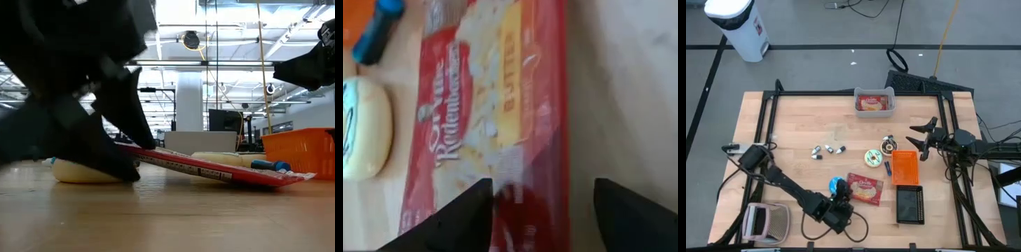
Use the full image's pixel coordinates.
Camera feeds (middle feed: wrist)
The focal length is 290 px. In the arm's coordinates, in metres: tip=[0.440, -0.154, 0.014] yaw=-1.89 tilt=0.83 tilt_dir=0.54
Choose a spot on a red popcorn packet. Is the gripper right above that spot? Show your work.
Red popcorn packet: at (486, 107)
Where the gripper would land: (542, 188)
Error right in the picture ≈ -0.021 m
Error up in the picture ≈ 0.032 m
Picture right, in the arm's axes = (cos(yaw), sin(yaw)) = (cos(-1.89), sin(-1.89)) = (-0.314, -0.949)
Picture up, in the arm's axes = (-sin(yaw), cos(yaw)) = (0.949, -0.314)
Move = error right × picture right + error up × picture up = -0.021 × (-0.314, -0.949) + 0.032 × (0.949, -0.314) = (0.037, 0.010) m
Goal = tip + move = (0.440, -0.154) + (0.037, 0.010) = (0.477, -0.144) m
Distance to move = √(0.037² + 0.010²) = 0.038 m
Lined up (within 0.02 m)? 0.038 ≥ 0.02, so no
